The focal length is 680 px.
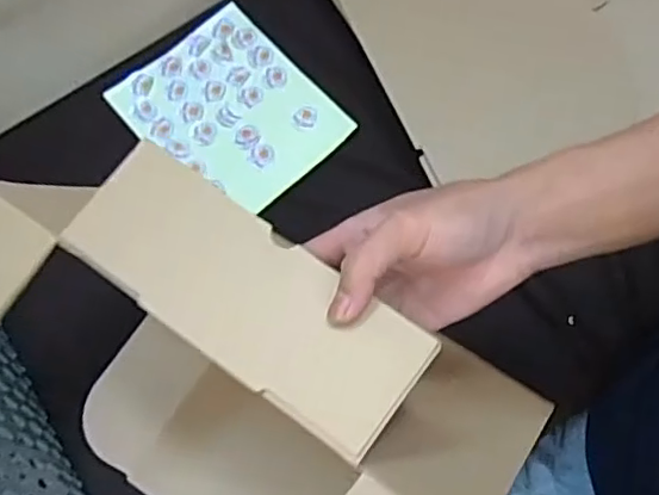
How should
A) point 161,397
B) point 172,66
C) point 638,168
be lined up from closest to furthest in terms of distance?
point 638,168 → point 161,397 → point 172,66

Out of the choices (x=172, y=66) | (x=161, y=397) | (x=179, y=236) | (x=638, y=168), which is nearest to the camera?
(x=638, y=168)

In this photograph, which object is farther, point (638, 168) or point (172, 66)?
point (172, 66)

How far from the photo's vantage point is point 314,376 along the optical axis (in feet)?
1.14

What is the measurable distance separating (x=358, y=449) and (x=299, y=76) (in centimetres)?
47.2

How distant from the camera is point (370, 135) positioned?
670mm

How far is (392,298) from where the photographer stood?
38.0 centimetres

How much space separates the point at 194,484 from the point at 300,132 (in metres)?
0.34

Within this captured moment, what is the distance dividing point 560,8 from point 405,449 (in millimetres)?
484

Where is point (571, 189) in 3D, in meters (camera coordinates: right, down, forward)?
(0.125, -0.030, 0.343)

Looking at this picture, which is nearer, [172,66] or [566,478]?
[566,478]

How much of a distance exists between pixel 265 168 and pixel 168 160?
0.30m

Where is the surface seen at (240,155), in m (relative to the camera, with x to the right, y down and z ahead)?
(-0.084, -0.088, 0.692)

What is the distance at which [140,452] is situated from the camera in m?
0.59

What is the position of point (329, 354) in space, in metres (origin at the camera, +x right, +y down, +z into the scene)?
(0.001, 0.055, 0.348)

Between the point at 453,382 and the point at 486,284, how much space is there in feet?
0.42

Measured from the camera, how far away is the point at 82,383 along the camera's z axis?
2.074 feet

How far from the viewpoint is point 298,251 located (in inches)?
14.58

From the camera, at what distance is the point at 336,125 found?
2.229ft

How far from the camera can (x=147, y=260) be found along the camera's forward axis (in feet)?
1.23

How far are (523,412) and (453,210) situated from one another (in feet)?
0.68

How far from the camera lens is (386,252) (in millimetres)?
337

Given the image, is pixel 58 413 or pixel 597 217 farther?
pixel 58 413
